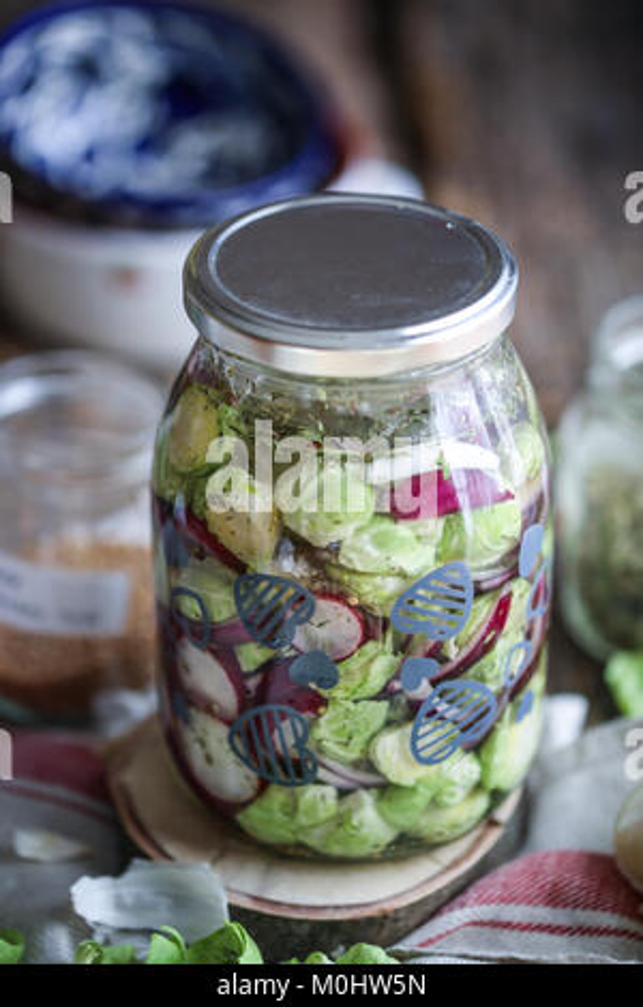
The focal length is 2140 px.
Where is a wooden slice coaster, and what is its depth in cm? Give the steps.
Pixel: (281, 879)
Edge pixels: (118, 810), (444, 900)
Size in the image = √((444 − 118)² + (900 − 810)²) = 338 px
Real size ≈ 9.3 cm
Depth = focal length × real size ÷ size in the image = 2140 × 9.3 ÷ 338 = 58.9 cm
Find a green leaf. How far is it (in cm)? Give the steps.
Pixel: (226, 948)
Edge pixels: (187, 952), (256, 945)
Size in the image = √((256 − 187)² + (952 − 945)²) = 69 px
Real size ≈ 1.8 cm
Depth = focal length × real size ÷ size in the image = 2140 × 1.8 ÷ 69 = 55.8 cm
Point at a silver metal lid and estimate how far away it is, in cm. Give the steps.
Pixel: (352, 286)
Edge pixels: (185, 286), (515, 286)
Size in the image = 515 − 185 = 330 px
Real size ≈ 8.2 cm
Depth = focal length × real size ÷ size in the image = 2140 × 8.2 ÷ 330 = 53.2 cm
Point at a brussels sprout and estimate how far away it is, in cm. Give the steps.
Pixel: (416, 772)
Edge pixels: (371, 746), (474, 785)
Size in the image = √((474 − 371)² + (785 − 746)²) = 110 px
Real size ≈ 2.9 cm
Depth = focal length × real size ÷ size in the image = 2140 × 2.9 ÷ 110 = 56.4 cm
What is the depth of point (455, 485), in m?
0.532
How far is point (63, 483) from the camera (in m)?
0.704
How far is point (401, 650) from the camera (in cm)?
54.3
